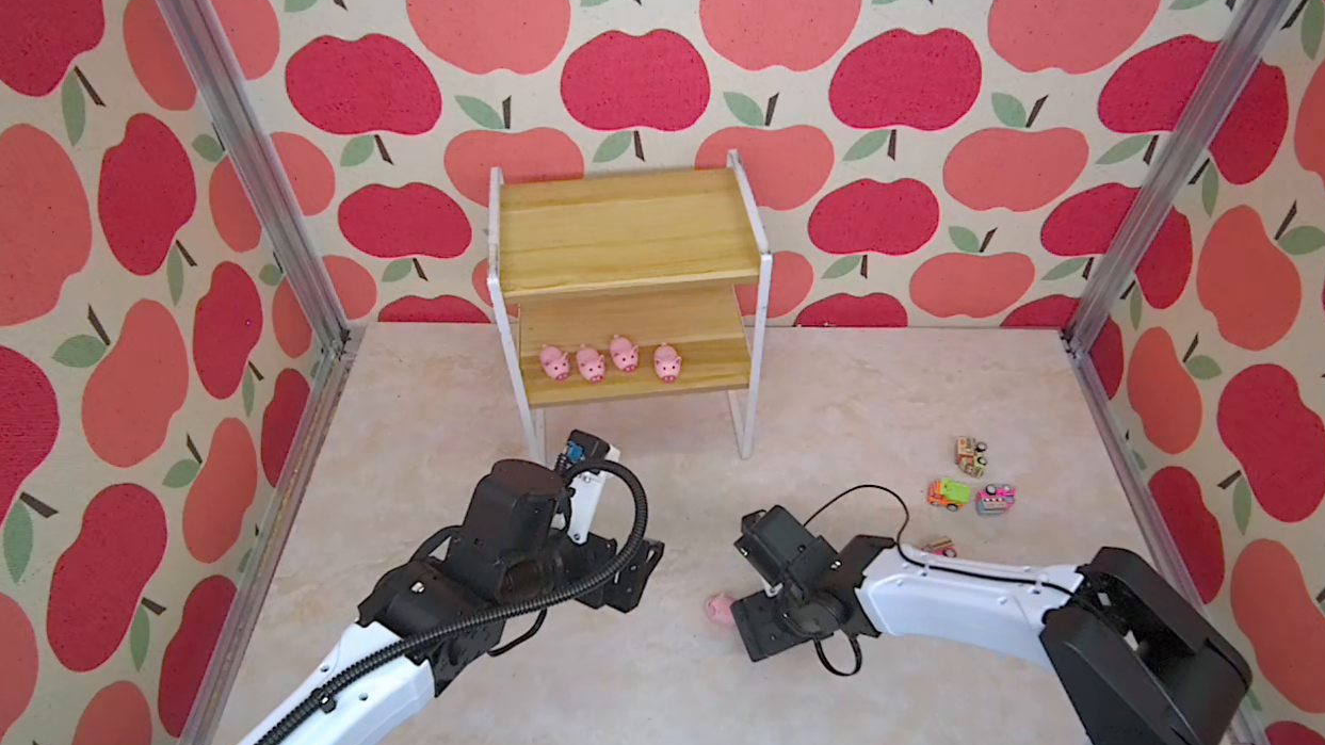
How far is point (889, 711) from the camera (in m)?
0.867
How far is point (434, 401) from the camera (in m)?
1.150
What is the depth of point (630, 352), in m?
0.959
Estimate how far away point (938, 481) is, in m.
1.034
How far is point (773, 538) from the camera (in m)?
0.738
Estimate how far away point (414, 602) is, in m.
0.542
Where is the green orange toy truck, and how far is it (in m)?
(950, 496), 1.014 m
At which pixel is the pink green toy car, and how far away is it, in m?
(992, 502), 1.008 m
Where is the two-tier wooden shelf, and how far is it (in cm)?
(642, 284), 81.7 cm
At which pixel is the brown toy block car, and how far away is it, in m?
(971, 455), 1.056 m
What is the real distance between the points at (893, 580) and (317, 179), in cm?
90.6
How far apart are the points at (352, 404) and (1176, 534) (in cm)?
116.6
